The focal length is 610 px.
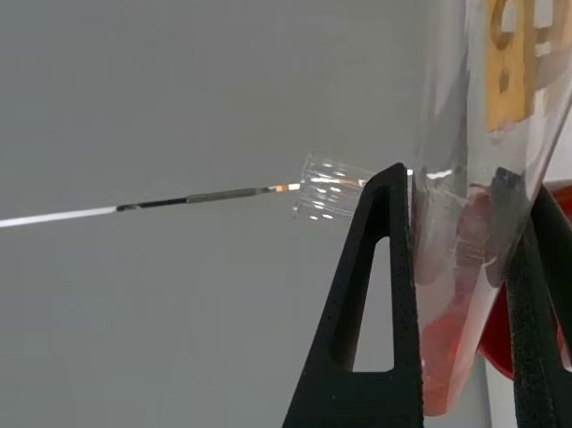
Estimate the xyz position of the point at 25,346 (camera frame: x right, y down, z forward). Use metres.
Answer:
(-0.153, 0.079, 0.398)

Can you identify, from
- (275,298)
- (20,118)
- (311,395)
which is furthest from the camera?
(275,298)

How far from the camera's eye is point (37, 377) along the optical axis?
0.399 meters

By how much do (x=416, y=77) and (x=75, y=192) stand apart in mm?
241

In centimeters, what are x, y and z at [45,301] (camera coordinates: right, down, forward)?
(-14.2, 5.3, 39.9)

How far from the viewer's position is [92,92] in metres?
0.396

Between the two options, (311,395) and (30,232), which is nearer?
(311,395)

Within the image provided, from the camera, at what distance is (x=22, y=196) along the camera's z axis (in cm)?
39.3

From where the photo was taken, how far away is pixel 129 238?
0.405 m

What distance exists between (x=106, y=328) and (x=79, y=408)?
5.1 centimetres

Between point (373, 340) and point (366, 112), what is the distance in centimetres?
16.6

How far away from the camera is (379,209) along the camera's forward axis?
12.2 cm

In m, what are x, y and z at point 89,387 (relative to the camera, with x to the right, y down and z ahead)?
(-0.119, 0.108, 0.404)

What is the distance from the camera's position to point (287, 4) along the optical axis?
1.359 ft

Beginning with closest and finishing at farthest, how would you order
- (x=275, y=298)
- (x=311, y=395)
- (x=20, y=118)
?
(x=311, y=395) → (x=20, y=118) → (x=275, y=298)

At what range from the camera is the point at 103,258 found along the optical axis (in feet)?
1.322

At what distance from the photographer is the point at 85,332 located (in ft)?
1.323

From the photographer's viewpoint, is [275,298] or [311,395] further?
[275,298]

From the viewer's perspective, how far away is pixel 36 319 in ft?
1.305

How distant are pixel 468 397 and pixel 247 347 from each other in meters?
0.176

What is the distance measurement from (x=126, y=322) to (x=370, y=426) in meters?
0.353

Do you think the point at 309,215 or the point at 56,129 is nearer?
the point at 56,129

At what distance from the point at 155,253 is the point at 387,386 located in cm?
34.2
